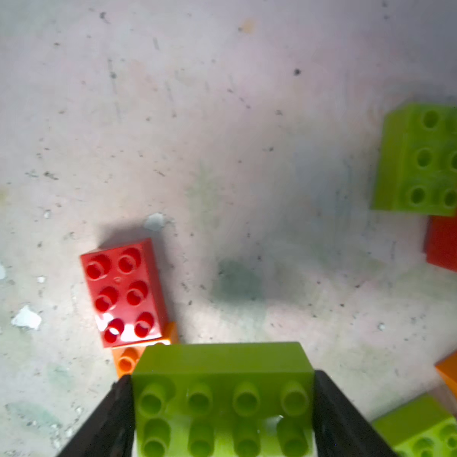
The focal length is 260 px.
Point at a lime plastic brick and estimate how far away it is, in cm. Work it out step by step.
Pixel: (222, 398)
Edges: (135, 399), (312, 399)
Span in the image = 312 − 135 = 177 px
Real span ≈ 5.4 cm
Distance from the camera = focal length × real span / span in the image = 260 × 5.4 / 177 = 7.9 cm
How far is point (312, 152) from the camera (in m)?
0.142
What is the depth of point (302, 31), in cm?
13.4
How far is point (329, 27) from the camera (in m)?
0.134
